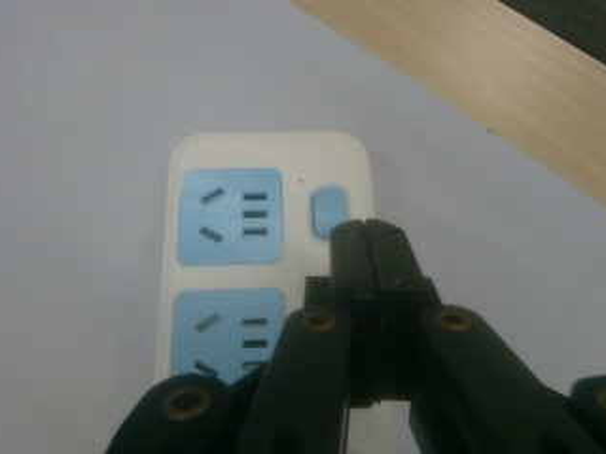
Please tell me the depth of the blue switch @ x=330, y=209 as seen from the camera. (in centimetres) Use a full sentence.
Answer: The camera sees the blue switch @ x=330, y=209 at a depth of 14.3 centimetres.
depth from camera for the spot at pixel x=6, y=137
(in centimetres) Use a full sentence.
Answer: The estimated depth of the spot at pixel x=6, y=137 from the camera is 18.2 centimetres.
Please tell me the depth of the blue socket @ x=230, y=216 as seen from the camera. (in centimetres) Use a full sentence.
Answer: Relative to the camera, the blue socket @ x=230, y=216 sits at a depth of 14.1 centimetres.
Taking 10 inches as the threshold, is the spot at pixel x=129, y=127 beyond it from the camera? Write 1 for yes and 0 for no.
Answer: 0
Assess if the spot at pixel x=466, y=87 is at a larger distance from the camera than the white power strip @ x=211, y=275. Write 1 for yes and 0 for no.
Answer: 1
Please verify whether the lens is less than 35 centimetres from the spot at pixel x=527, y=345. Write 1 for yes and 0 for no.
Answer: 1
